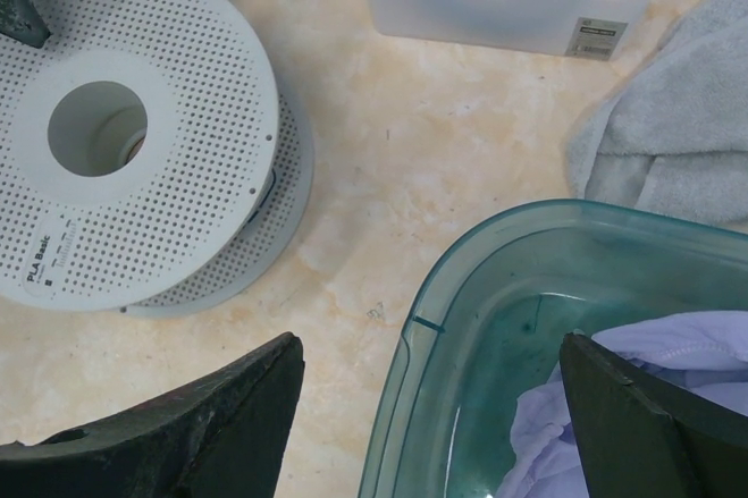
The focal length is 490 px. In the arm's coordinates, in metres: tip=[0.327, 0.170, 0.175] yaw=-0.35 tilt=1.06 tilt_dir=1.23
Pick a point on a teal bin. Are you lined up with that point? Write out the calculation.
Teal bin: pixel (569, 266)
Spot straight below the gripper: (438, 352)
Error right in the image ≈ 0.077 m
Error up in the image ≈ 0.052 m
Image right, in the arm's axes = (cos(yaw), sin(yaw)) = (cos(-0.35), sin(-0.35)) = (0.939, -0.343)
Image up, in the arm's axes = (-sin(yaw), cos(yaw)) = (0.343, 0.939)
Move = error right · image right + error up · image up = 0.077 · (0.939, -0.343) + 0.052 · (0.343, 0.939) = (0.090, 0.022) m
Target = tip + move = (0.327, 0.170) + (0.090, 0.022) = (0.417, 0.192) m
Length of the move = √(0.090² + 0.022²) = 0.093 m
Lined up (within 0.02 m)? 0.093 ≥ 0.02, so no
